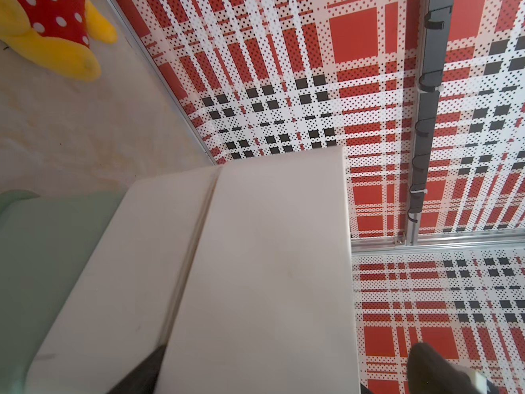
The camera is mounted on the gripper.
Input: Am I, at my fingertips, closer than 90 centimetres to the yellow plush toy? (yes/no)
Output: yes
